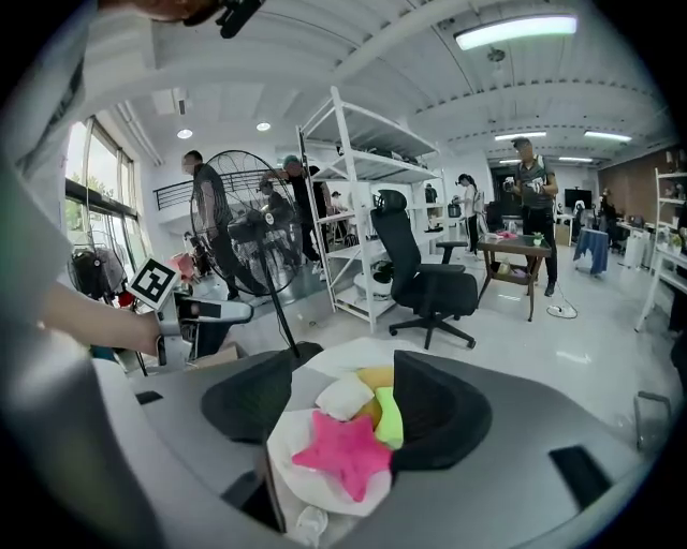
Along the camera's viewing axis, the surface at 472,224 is 2.767 meters out.
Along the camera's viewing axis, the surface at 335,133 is 1.354 meters out.
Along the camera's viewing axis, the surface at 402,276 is 1.025 meters out.
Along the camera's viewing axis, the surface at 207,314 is 0.184 meters out.
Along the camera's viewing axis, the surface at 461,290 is 0.918 meters out.
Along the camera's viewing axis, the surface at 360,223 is 1.133 meters out.
